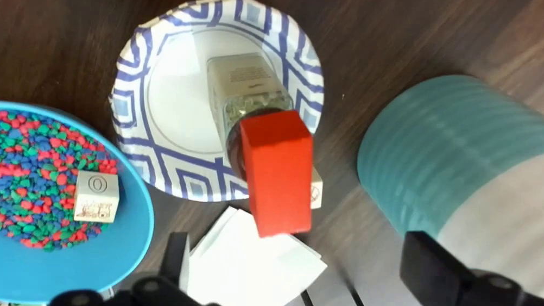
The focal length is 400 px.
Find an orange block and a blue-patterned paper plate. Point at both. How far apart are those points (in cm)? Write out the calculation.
Orange block: pixel (277, 137), depth ≈ 19.2 cm
Blue-patterned paper plate: pixel (212, 28), depth ≈ 26.8 cm
Gap in the image plane ≈ 9.1 cm
Depth gap = 26.8 - 19.2 = 7.6 cm
Distance = √(gap in the image plane² + depth gap²) = √(9.1² + 7.6²) = 11.9 cm
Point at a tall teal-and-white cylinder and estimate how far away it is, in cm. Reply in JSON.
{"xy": [462, 154], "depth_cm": 26.6}
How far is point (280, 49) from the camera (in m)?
0.270
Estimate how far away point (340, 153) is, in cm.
37.0
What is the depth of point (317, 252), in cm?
45.4
